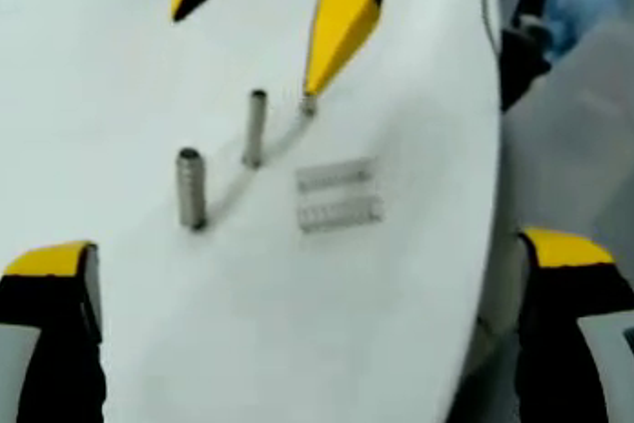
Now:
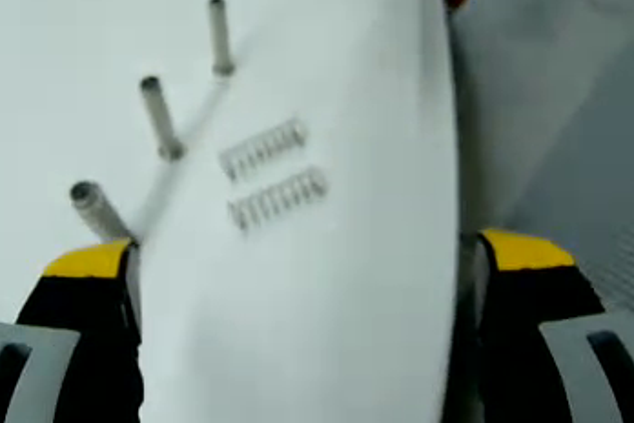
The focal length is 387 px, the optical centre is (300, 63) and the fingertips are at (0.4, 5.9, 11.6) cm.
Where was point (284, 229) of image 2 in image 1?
[341, 241]
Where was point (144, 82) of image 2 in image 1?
[253, 94]
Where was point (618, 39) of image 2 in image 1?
out of view
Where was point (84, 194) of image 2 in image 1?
[194, 155]
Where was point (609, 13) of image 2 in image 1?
out of view
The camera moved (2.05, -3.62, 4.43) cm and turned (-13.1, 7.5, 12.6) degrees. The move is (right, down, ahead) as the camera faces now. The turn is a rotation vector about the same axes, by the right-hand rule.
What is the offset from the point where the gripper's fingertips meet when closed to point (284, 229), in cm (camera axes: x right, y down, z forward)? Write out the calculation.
In image 1: (341, 241)
Lens distortion: significant, but it mostly cancels in the depth
With the camera's turn undone = (341, 241) rotated by (13.1, -7.5, -12.6) degrees = (315, 135)
Disparity in y = 135 - 229 = -94 px
Pixels from centre = 135 - 63 = 72 px
Depth = (focal length × move down - pixels from centre × move ahead) / disparity = (387 × (-3.62) - 72 × 4.43) / (-94) = (-1400.94 - 318.96) / (-94) = -1719.9 / (-94) = 18.3 cm
Right of the camera ≈ -0.8 cm
Down from the camera ≈ 8.4 cm
Offset = (right, down, depth) - fingertips = (-0.8, 8.4, 18.3) - (0.4, 5.9, 11.6) = (-1.2, 2.5, 6.7) cm
If I closed now, would that point be between the fingertips? no
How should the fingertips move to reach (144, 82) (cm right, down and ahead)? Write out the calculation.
In image 1: (253, 94)
Lens distortion: small
With the camera's turn undone = (253, 94) rotated by (13.1, -7.5, -12.6) degrees = (199, 21)
Disparity in y = 21 - 82 = -61 px
Pixels from centre = 21 - 63 = -42 px
Depth = (focal length × move down - pixels from centre × move ahead) / disparity = (387 × (-3.62) - (-42) × 4.43) / (-61) = (-1400.94 - (-186.06)) / (-61) = -1214.88 / (-61) = 19.9 cm
Right of the camera ≈ -8.5 cm
Down from the camera ≈ 1.1 cm
Offset = (right, down, depth) - fingertips = (-8.5, 1.1, 19.9) - (0.4, 5.9, 11.6) = (-8.9, -4.8, 8.3) cm
If I closed now, would that point be between the fingertips? no
